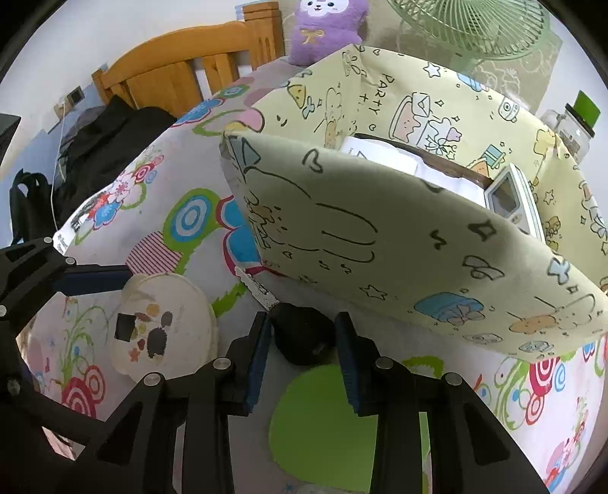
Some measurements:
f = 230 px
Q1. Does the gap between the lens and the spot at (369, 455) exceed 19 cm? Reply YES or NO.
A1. NO

